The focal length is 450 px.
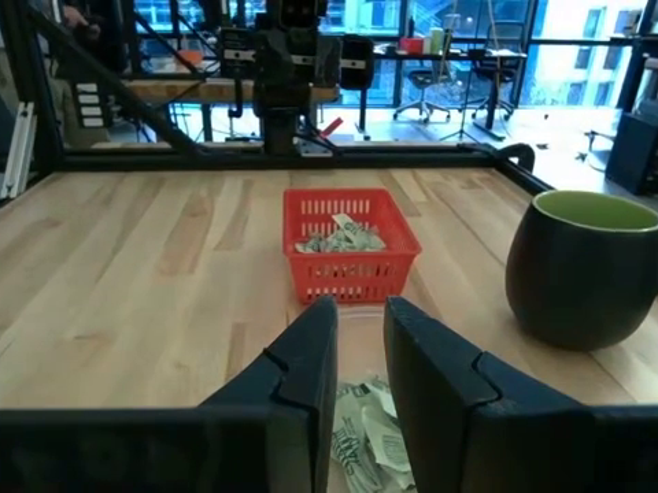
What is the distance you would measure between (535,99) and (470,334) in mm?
4588

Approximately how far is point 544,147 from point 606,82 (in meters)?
1.07

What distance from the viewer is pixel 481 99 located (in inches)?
167.81

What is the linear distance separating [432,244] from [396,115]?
4185 mm

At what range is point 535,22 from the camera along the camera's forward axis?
4071 mm

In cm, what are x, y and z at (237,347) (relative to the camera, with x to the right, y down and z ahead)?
(-6.9, 7.6, 33.9)

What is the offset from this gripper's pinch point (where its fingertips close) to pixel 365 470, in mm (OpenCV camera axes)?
(9, 98, 123)

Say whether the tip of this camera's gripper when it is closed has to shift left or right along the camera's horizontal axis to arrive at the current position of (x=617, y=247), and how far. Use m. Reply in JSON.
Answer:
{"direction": "right", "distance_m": 0.175}

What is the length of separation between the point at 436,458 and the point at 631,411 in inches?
1.71

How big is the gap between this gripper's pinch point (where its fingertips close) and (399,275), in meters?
0.27

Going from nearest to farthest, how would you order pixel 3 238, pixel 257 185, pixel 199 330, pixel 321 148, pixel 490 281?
1. pixel 199 330
2. pixel 490 281
3. pixel 3 238
4. pixel 257 185
5. pixel 321 148

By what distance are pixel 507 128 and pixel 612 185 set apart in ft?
4.11

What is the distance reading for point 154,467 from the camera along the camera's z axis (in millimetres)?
37

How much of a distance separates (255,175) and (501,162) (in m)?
0.41

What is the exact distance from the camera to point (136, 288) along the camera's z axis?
407 mm

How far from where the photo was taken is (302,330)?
85 millimetres

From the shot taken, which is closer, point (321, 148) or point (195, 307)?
point (195, 307)

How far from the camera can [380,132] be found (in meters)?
3.87

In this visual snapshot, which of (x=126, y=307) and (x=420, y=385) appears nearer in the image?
(x=420, y=385)

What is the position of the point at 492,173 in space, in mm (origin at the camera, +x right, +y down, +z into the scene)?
(272, -122, 743)

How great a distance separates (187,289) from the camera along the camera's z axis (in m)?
0.41

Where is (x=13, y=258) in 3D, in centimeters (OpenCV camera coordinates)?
(-32.1, 1.2, 45.1)

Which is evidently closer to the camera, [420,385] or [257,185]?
[420,385]

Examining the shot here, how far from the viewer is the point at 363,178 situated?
0.70 meters

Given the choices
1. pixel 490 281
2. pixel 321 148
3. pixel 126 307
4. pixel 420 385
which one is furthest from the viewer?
pixel 321 148

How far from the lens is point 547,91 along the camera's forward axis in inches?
166.77

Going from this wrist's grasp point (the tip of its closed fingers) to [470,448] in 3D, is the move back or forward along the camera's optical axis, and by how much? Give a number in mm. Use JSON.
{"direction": "back", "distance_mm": 49}
